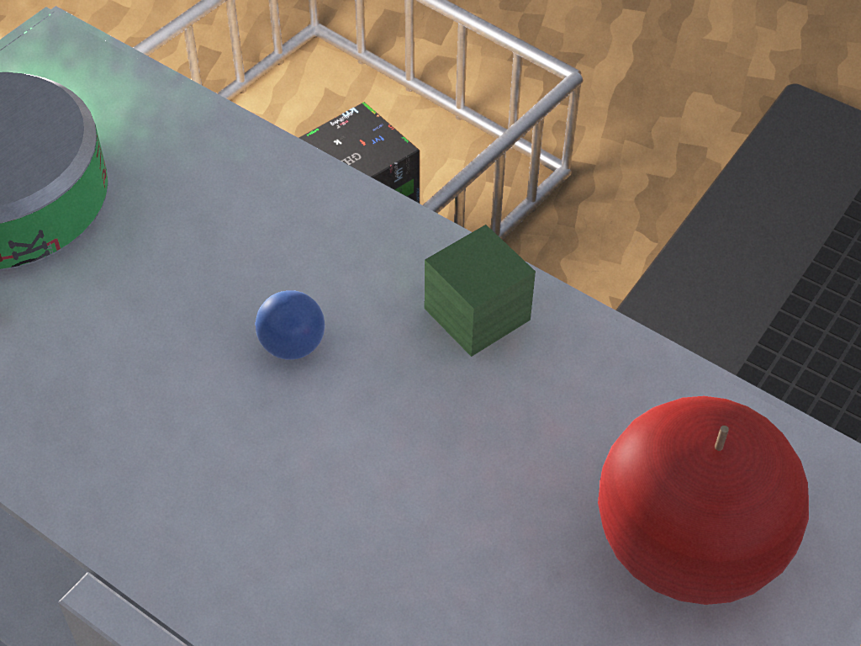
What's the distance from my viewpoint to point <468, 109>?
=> 113.9 centimeters.
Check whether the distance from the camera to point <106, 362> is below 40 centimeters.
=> No.
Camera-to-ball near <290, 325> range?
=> 50.3 centimeters.
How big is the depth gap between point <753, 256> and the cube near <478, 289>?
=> 53.9 centimeters.
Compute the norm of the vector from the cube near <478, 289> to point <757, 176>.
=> 64.7 centimeters.
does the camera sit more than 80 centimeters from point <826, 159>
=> Yes.
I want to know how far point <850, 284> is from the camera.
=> 102.7 centimeters.
